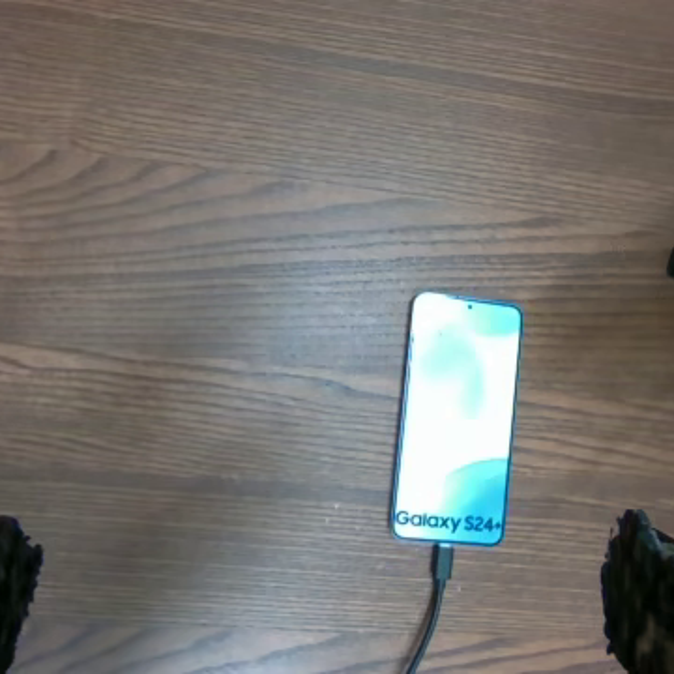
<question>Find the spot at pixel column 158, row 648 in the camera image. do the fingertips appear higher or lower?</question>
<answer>Higher</answer>
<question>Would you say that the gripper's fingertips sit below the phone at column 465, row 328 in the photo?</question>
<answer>Yes</answer>
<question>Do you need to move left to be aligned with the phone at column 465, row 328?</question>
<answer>No</answer>
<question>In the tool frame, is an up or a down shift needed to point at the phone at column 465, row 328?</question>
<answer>Down</answer>
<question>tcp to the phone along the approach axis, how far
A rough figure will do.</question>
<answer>12 in</answer>
